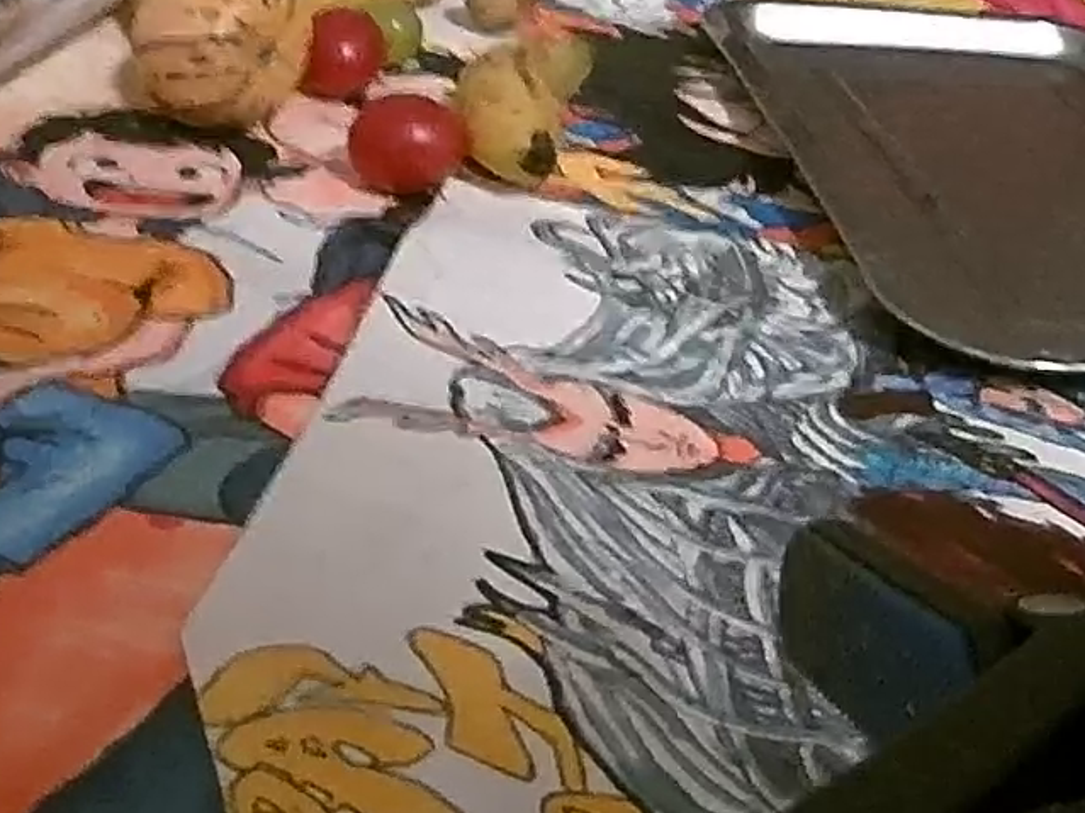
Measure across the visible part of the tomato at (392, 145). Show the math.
Physical size ≈ 3.4 cm
Edges: (347, 145), (467, 145)
Size in the image = 467 − 347 = 120 px
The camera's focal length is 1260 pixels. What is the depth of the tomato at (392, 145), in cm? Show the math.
Depth = focal length × physical size / size in the image = 1260 × 3.4 / 120 = 35.7 cm
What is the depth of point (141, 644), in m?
0.18
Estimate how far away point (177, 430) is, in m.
0.24
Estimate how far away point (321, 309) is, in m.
0.29
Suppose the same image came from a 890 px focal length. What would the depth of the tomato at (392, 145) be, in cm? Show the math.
Depth = focal length × physical size / size in the image = 890 × 3.4 / 120 = 25.2 cm
